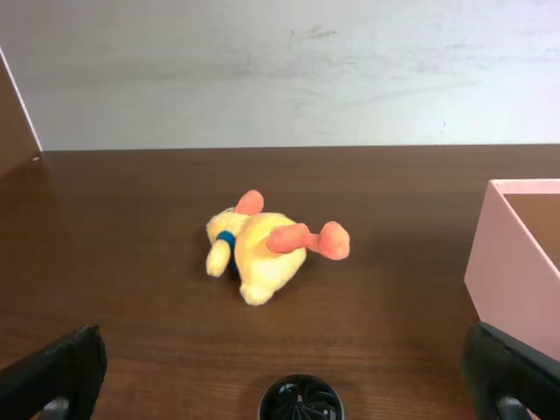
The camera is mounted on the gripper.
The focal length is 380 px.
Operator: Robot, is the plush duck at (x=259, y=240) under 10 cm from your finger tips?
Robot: nope
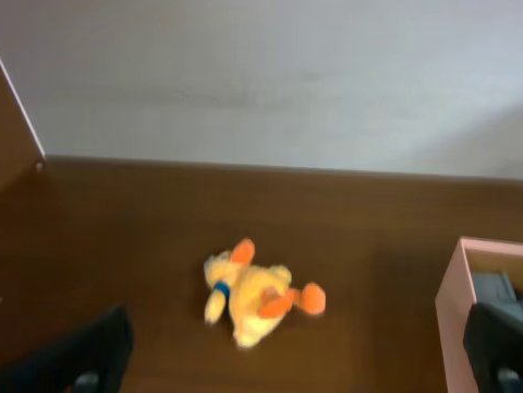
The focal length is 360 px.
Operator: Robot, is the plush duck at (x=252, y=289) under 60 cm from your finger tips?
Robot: yep
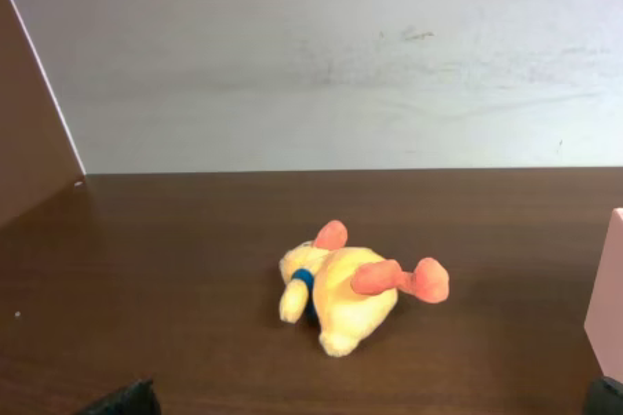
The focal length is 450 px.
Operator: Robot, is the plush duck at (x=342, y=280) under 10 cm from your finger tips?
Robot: nope
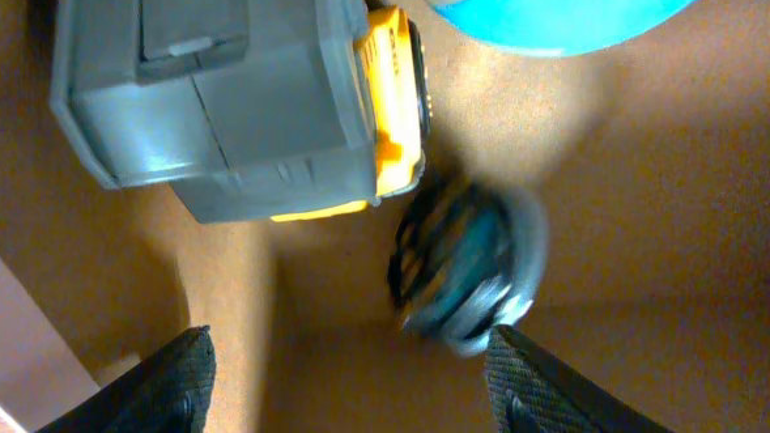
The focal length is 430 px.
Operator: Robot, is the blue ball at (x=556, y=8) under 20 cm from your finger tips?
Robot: yep
